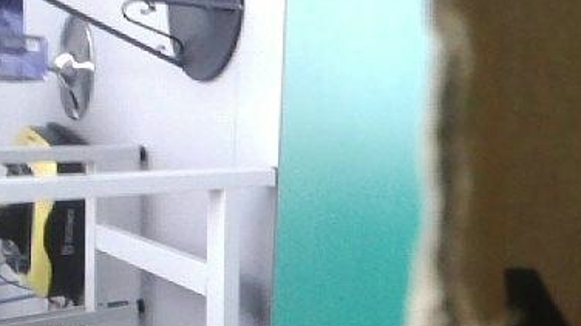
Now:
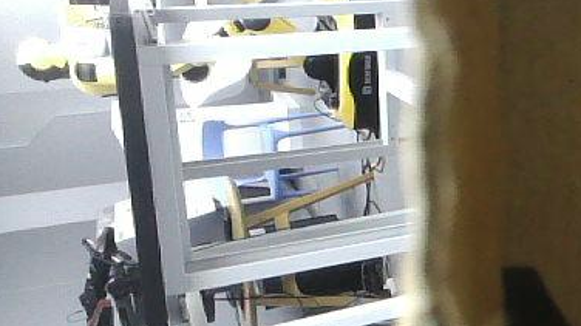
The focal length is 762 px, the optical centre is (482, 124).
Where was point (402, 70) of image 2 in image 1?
[118, 223]
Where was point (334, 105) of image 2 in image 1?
[23, 270]
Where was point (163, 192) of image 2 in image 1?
out of view
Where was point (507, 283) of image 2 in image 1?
on the gripper
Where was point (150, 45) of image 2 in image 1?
out of view
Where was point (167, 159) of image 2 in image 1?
out of view
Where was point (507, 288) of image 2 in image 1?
on the gripper
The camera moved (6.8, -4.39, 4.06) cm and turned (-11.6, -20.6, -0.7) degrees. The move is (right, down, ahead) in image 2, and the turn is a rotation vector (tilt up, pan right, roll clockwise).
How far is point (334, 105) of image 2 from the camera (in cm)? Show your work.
Same point in image 1: (23, 270)
Lens distortion: too large to triangulate
Depth ~ 383.0 cm
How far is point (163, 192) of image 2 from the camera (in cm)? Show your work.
Same point in image 1: out of view, so can't triangulate
Depth ~ 182.1 cm
